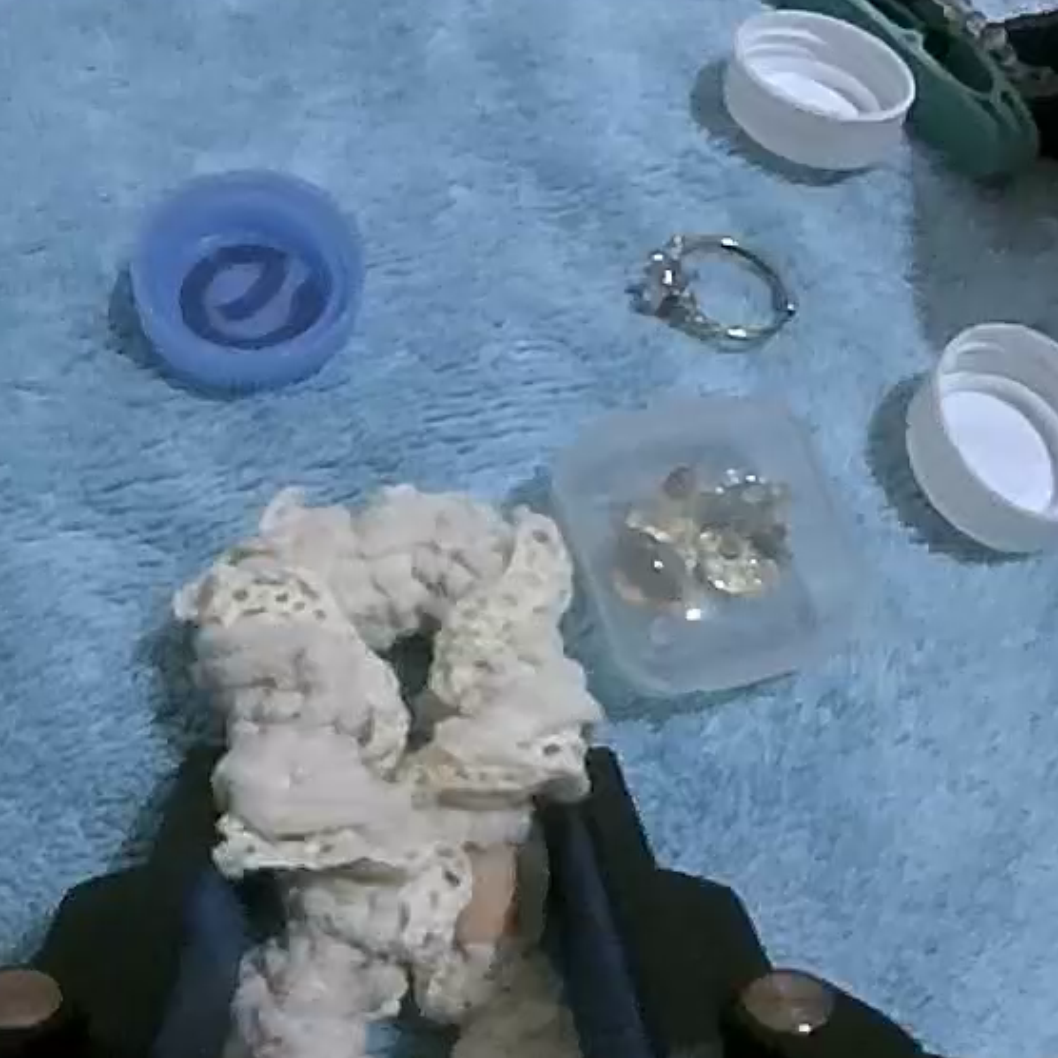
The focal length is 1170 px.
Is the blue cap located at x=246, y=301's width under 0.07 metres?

Yep.

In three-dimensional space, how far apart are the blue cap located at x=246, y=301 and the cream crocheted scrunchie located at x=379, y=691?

0.067 metres.

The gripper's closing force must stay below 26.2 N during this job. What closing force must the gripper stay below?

26.2 N

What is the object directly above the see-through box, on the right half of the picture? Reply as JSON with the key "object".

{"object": "ring"}

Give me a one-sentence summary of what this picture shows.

A gripper holds a bunched-up cream fabric item over a fuzzy cloth, with bottle caps, a ring and a small clear box of shiny jewellery-like pieces nearby.

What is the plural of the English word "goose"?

Geese

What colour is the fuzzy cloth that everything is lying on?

Light blue

